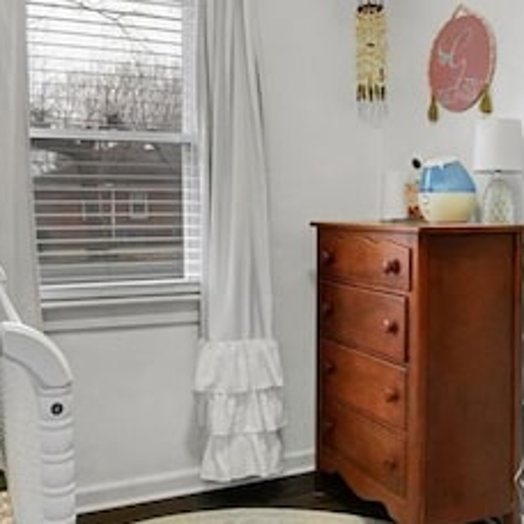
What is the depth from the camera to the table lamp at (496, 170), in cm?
229.9
